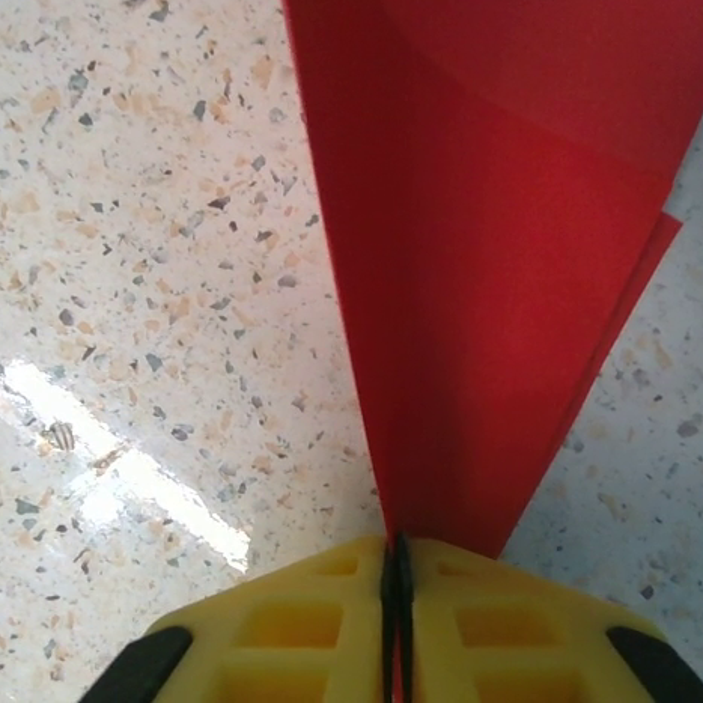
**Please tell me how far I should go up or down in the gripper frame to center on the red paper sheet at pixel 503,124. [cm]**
Up by 6.3 centimetres.

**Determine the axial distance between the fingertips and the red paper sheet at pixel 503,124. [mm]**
~30 millimetres.

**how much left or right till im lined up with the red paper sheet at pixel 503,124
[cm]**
Right by 1.7 centimetres.

